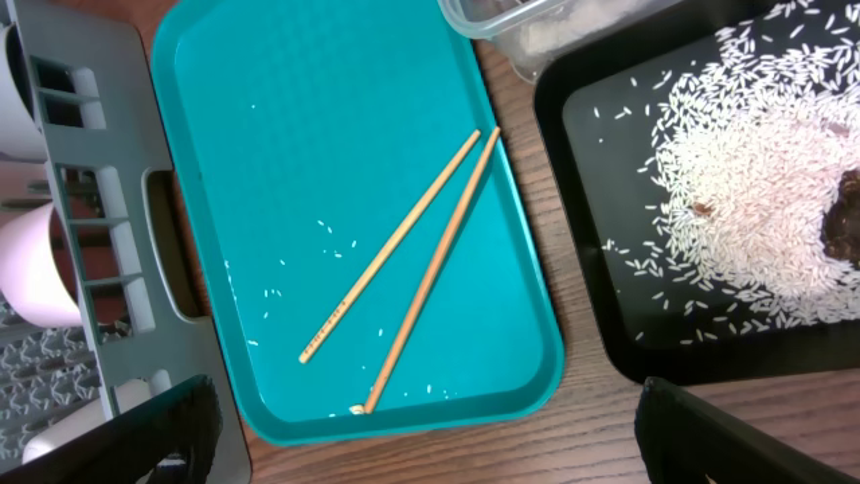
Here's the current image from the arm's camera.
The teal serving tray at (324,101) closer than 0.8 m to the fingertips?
Yes.
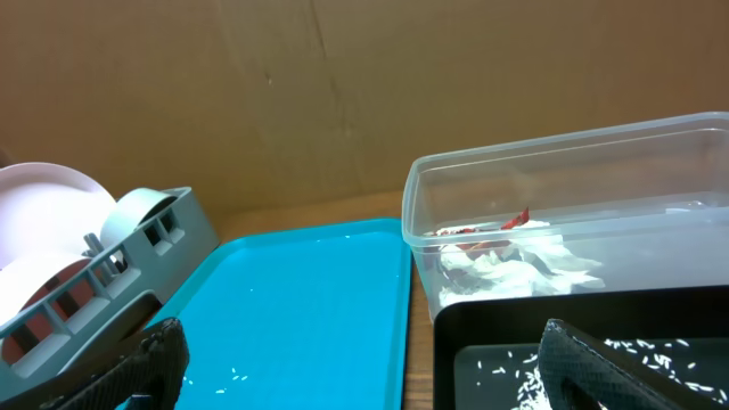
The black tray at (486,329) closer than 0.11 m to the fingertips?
No.
